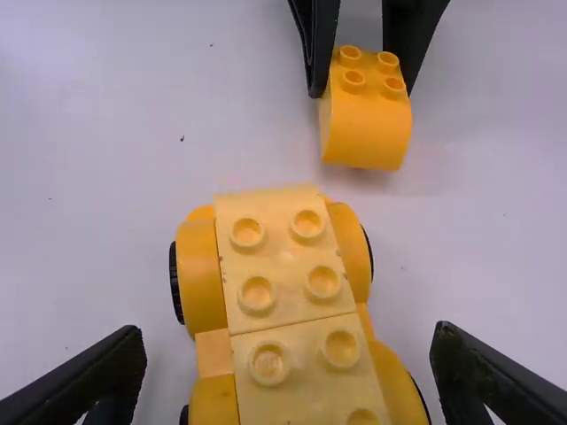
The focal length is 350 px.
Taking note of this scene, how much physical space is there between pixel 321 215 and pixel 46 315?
0.318 ft

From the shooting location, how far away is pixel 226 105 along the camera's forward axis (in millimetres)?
169

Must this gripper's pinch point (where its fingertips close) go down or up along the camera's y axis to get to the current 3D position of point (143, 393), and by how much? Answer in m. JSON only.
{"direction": "down", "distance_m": 0.020}

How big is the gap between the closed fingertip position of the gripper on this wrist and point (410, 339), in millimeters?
52

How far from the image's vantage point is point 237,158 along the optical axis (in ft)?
0.505

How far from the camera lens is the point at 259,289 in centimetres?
8.6

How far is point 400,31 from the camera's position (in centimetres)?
16.0

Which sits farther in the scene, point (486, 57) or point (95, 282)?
point (486, 57)

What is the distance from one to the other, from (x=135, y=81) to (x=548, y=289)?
0.679ft

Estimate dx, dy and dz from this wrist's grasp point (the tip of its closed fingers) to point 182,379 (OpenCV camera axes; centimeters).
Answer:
(-3.3, 1.7, 1.4)

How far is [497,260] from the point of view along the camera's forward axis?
141 millimetres

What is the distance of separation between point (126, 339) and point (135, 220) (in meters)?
0.060

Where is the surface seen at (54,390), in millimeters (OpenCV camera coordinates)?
(-41, 31, 61)

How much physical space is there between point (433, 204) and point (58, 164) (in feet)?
0.527

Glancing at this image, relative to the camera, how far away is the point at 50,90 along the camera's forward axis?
16.3 cm

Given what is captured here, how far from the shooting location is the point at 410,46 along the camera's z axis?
0.142 metres

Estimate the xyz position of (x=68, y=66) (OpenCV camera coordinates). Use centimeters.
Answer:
(-10.8, -7.5, 17.2)

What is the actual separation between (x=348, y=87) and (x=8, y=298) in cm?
14.1

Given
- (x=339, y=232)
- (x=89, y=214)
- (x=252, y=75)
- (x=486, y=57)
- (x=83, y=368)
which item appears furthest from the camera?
(x=486, y=57)

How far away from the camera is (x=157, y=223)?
0.442 ft

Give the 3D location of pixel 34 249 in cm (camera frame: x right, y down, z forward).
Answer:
(-9.1, 1.2, 12.5)

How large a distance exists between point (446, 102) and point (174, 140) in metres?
0.143

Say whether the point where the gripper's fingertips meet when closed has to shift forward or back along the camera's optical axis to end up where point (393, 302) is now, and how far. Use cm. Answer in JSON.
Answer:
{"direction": "forward", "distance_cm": 3.3}

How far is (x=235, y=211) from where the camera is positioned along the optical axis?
0.096 meters

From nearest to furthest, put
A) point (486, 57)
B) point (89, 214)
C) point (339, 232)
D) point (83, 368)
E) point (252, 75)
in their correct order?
point (83, 368) → point (339, 232) → point (89, 214) → point (252, 75) → point (486, 57)

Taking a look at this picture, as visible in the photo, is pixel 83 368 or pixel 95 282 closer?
pixel 83 368

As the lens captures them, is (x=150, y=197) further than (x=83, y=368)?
Yes
